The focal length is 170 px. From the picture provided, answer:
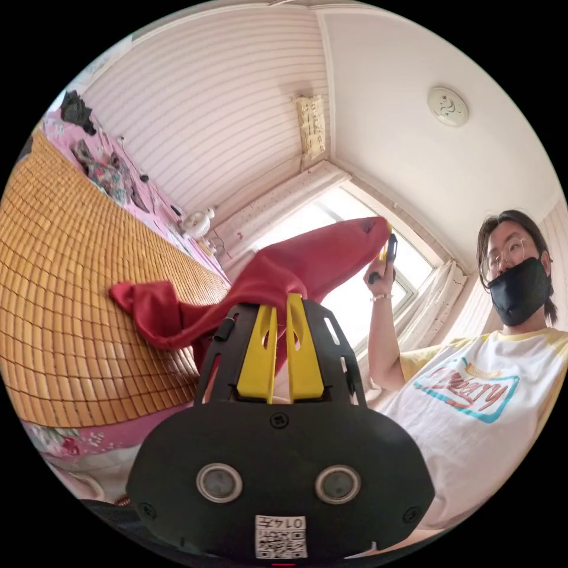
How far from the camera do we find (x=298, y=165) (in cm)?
230.8

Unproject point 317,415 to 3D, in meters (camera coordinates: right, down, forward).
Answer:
(0.011, 0.043, 0.047)

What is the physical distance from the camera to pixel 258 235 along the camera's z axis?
82.87 inches

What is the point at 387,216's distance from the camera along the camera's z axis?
2.27m

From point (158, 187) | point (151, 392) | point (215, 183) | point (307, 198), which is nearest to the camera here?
point (151, 392)

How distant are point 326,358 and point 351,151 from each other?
3320mm

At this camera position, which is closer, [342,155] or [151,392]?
[151,392]

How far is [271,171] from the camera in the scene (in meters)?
2.10

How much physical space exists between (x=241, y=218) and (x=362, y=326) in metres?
2.28

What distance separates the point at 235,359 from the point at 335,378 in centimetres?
4.6

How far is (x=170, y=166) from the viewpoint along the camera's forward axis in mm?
1197

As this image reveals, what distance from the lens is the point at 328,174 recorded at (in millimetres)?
2364

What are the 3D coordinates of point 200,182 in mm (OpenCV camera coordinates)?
(-1019, -1283, 1594)

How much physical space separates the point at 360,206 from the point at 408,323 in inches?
80.99

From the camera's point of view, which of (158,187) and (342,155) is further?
(342,155)

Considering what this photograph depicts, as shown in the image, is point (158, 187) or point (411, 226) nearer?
point (158, 187)

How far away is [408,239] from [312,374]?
3.06 m

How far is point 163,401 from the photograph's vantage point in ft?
0.76

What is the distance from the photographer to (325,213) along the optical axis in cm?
252.9

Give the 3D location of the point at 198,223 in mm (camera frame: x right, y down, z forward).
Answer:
(-685, -515, 1139)

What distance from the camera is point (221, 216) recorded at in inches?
86.03

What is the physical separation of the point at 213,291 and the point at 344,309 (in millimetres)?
1717

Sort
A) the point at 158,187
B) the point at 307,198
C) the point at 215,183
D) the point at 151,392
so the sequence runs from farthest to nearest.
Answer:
1. the point at 307,198
2. the point at 215,183
3. the point at 158,187
4. the point at 151,392
